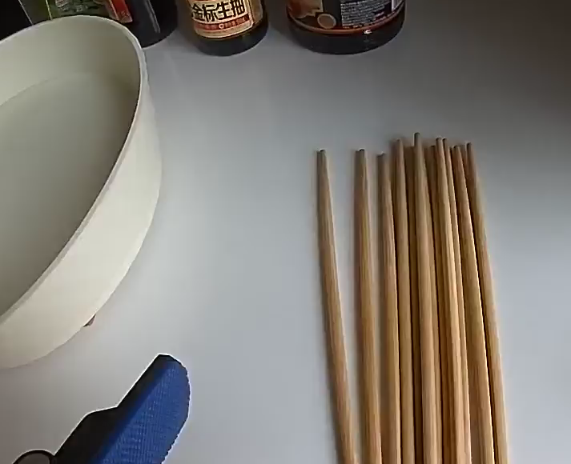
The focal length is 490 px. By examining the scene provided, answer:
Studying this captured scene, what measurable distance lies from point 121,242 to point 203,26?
20.4 centimetres

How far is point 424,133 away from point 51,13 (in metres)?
0.44

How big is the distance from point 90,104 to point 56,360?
0.20 metres

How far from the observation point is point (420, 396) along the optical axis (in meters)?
0.24

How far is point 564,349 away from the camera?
9.46 inches

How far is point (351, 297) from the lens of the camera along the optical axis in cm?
28.3

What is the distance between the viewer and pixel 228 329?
0.939ft

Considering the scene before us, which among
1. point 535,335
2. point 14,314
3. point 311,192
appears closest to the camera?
point 14,314

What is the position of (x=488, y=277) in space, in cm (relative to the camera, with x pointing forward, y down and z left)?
(26.8, 2.7, -11.7)

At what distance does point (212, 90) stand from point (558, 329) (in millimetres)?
313

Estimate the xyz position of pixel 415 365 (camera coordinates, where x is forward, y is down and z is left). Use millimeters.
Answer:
(253, 72, -68)

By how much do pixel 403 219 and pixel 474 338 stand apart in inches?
3.37

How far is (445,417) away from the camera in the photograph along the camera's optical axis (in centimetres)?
23.4

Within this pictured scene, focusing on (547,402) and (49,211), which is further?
(49,211)

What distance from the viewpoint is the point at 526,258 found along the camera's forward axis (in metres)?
0.27

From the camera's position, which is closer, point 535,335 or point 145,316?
point 535,335

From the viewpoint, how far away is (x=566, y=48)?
1.170 ft

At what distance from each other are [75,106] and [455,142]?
30.5 centimetres

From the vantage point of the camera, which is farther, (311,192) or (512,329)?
(311,192)

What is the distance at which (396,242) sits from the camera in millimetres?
291

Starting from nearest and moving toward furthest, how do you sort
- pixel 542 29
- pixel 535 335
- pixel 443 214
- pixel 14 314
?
pixel 14 314
pixel 535 335
pixel 443 214
pixel 542 29

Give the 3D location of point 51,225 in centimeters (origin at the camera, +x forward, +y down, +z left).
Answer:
(32.0, -0.5, 16.6)

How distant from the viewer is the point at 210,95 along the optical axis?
1.277 ft
